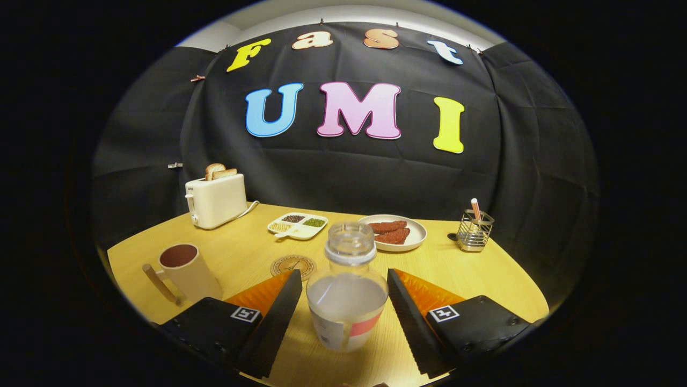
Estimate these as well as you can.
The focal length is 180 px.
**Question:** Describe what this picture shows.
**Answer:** A fisheye view of a gripper reaching toward a clear container on a wooden table with a mug, a toaster and dishes of food, in front of a black cloth hung with colourful letters.

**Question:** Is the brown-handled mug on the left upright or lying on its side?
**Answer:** Upright

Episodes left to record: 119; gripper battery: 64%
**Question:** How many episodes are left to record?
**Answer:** 119 episodes

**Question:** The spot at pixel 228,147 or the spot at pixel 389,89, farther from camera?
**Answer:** The spot at pixel 228,147.

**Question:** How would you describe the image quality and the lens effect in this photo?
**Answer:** The scene is fairly clear and well lit, with strong fisheye distortion and black borders around the circular view.

